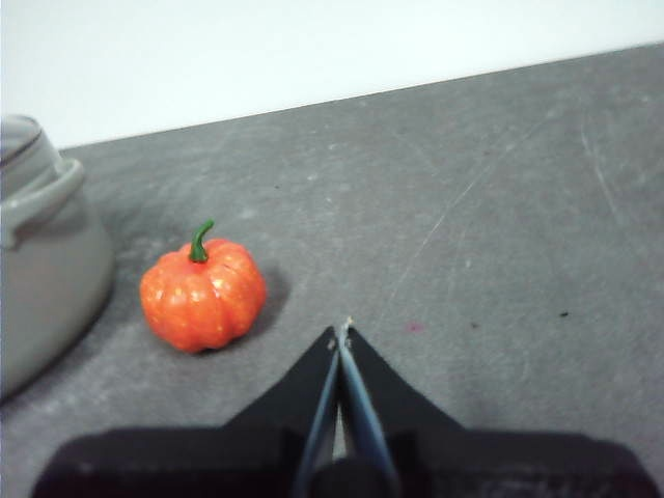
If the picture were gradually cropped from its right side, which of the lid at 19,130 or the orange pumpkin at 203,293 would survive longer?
the lid

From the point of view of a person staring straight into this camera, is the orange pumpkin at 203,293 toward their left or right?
right

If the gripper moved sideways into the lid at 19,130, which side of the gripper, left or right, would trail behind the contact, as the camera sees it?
right

